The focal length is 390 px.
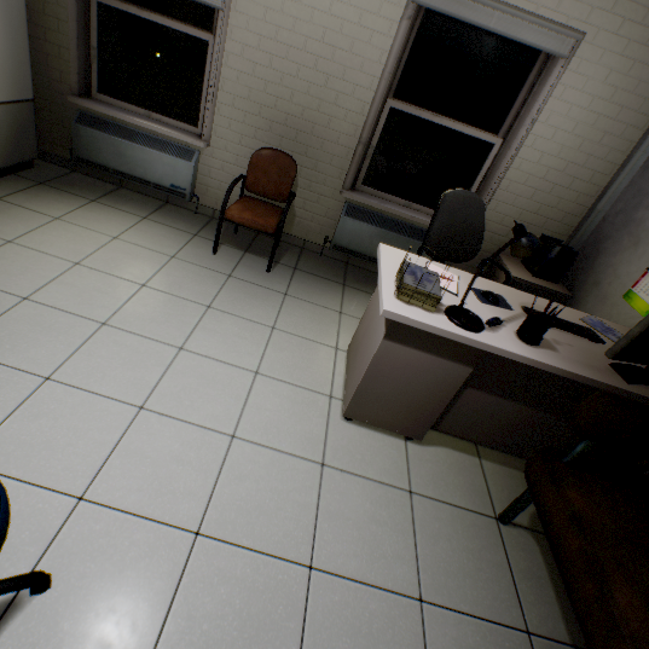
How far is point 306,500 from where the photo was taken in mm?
1932

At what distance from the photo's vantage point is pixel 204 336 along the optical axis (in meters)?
2.58

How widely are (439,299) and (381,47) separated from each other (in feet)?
7.91

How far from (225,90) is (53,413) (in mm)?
2957

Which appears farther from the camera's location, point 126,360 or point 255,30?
point 255,30

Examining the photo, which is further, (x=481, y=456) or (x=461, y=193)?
(x=461, y=193)

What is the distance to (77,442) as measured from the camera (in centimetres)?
177

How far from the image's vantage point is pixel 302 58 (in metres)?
3.13

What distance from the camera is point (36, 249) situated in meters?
2.71

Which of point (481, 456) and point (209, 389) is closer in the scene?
point (209, 389)

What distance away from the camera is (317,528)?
6.06 feet

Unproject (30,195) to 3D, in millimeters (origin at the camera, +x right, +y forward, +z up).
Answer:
(-2585, 3239, 1142)

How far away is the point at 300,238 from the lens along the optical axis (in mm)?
4033

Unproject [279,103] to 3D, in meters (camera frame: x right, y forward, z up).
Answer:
(-0.40, 3.33, 1.99)

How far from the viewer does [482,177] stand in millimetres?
3639

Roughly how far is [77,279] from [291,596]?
233 centimetres

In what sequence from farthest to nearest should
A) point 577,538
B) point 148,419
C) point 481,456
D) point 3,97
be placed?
point 3,97 > point 481,456 > point 148,419 > point 577,538

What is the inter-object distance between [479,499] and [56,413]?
7.45ft

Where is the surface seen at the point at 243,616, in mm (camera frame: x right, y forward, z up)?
(-305, 1501, -1083)

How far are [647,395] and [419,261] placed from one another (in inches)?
51.9

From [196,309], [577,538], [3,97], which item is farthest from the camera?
[3,97]

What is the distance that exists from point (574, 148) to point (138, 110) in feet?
13.2

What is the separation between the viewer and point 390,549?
189 cm
